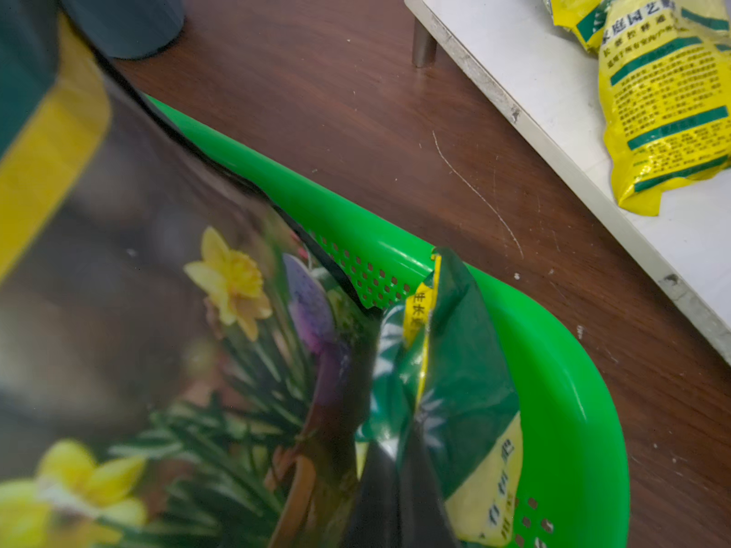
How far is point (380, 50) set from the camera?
358mm

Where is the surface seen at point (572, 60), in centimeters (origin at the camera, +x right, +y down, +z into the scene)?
(16.7, -16.0, 24.2)

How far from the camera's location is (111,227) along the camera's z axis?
0.072m

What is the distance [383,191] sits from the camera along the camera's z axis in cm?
28.1

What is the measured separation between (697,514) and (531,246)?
0.185 meters

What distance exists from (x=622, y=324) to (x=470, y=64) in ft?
0.742

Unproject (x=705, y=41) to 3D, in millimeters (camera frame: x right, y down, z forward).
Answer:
(194, -124, 168)

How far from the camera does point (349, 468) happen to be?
107mm

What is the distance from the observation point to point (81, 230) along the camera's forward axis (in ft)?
0.221

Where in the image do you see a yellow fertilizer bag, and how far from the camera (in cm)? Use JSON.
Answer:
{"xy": [679, 104], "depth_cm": 16.9}

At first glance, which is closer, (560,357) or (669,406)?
(560,357)

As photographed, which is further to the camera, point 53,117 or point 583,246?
point 583,246

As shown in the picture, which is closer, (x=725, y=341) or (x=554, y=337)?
(x=554, y=337)

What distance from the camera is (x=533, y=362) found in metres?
0.136

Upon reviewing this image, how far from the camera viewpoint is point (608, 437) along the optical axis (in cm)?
12.0

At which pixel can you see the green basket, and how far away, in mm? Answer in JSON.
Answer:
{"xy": [571, 378], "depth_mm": 127}

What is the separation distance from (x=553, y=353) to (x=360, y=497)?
0.348ft

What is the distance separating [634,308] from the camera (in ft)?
0.734

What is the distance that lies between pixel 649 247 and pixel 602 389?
0.368 ft
